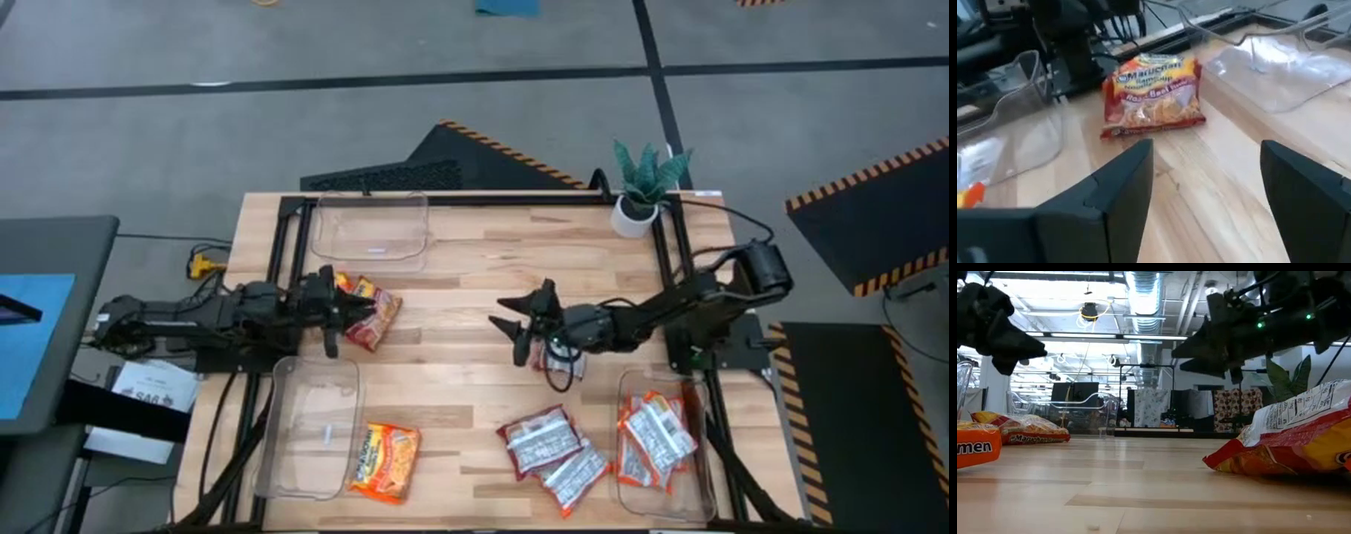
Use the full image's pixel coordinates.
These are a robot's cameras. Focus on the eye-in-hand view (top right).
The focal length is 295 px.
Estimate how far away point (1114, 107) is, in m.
0.420
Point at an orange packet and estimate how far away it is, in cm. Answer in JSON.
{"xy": [1154, 96], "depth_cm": 40.8}
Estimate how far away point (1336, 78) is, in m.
0.377
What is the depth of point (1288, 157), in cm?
8.9
